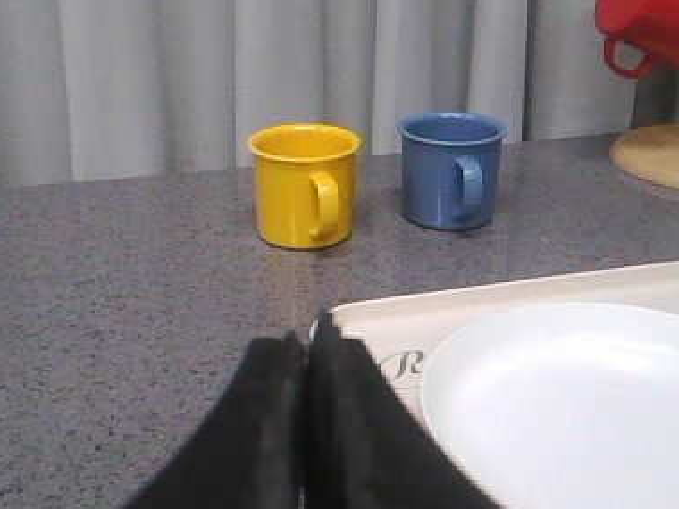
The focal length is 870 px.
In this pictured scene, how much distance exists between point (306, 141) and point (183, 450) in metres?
0.55

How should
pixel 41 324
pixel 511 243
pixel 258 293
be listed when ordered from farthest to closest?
pixel 511 243 → pixel 258 293 → pixel 41 324

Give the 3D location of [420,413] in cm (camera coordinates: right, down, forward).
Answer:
(3.8, 7.5, 42.4)

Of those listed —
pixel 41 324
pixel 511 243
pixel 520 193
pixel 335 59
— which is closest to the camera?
pixel 41 324

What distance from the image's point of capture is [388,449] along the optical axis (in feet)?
0.29

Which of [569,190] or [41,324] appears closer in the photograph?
[41,324]

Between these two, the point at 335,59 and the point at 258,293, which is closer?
the point at 258,293

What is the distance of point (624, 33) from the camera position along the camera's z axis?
663 millimetres

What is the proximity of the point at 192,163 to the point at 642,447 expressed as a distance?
1.559 ft

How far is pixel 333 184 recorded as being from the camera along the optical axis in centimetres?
56.5

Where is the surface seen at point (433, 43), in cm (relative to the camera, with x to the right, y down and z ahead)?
(8.2, -18.5, 76.1)

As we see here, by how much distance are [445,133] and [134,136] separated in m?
0.26

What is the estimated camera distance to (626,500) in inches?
14.63

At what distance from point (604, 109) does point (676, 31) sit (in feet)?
0.58

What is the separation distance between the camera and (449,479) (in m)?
0.09

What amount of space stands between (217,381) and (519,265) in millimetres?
228

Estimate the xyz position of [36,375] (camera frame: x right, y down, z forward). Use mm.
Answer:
(-157, 63, 455)

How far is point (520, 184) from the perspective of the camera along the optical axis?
0.72 metres

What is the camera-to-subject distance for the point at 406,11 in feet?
2.38

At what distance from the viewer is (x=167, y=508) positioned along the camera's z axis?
0.251 feet

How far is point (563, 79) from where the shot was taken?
0.81 meters

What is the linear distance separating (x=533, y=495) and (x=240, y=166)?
0.46 m
